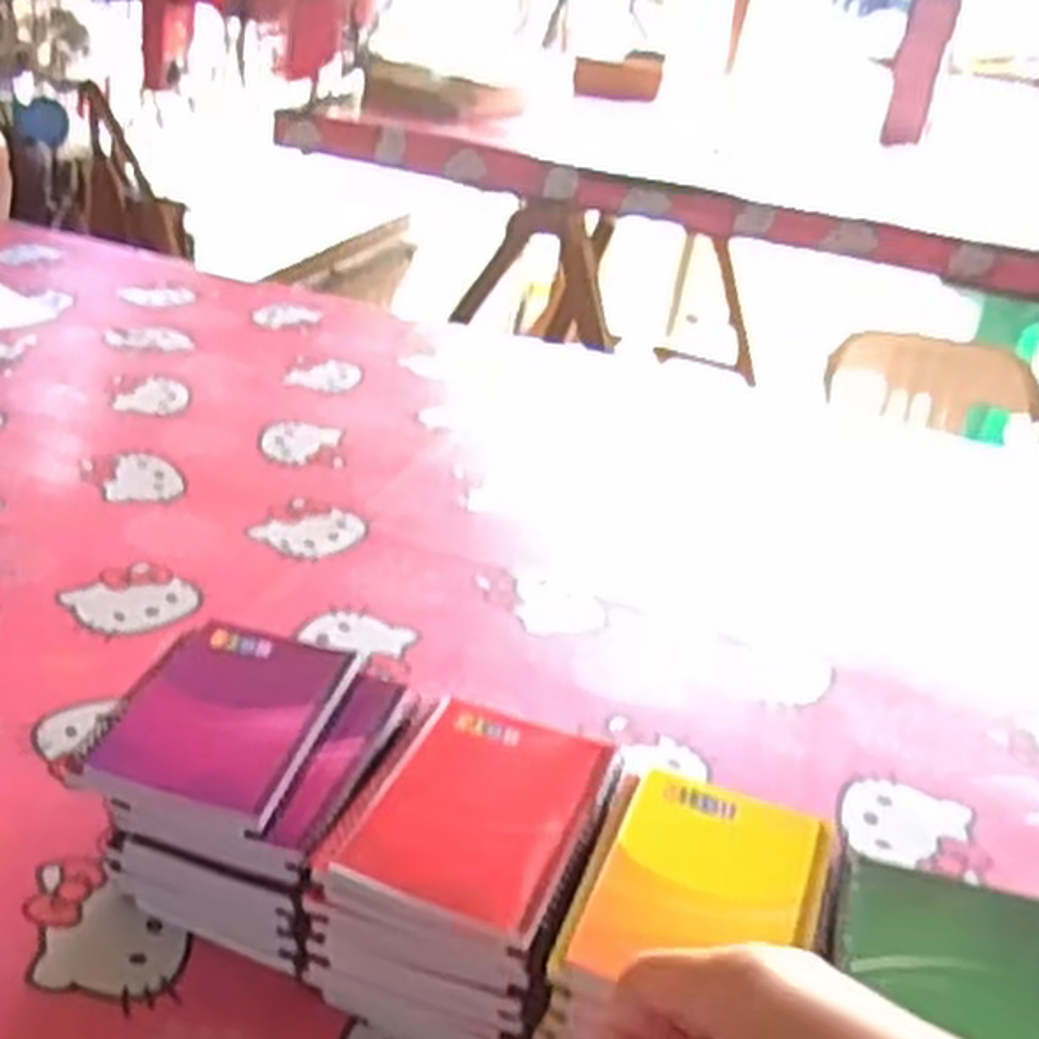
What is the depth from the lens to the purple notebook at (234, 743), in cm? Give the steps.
Edges: (284, 636), (165, 836)
Physical span across the line of sight ≈ 10.5 cm
Apparent span = √((284 − 165)² + (836 − 636)²) = 233 px
Focal length ≈ 1250 px
Depth = focal length × physical span / apparent span = 1250 × 10.5 / 233 = 56.3 cm
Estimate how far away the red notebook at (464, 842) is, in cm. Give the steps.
Edges: (313, 877), (614, 748)
Physical span across the line of sight ≈ 13.6 cm
Apparent span = √((614 − 313)² + (877 − 748)²) = 327 px
Depth = focal length × physical span / apparent span = 1250 × 13.6 / 327 = 52.0 cm
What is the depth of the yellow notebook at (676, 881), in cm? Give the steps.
Edges: (584, 881), (830, 881)
Physical span across the line of sight ≈ 9.7 cm
Apparent span = 830 − 584 = 246 px
Depth = focal length × physical span / apparent span = 1250 × 9.7 / 246 = 49.3 cm
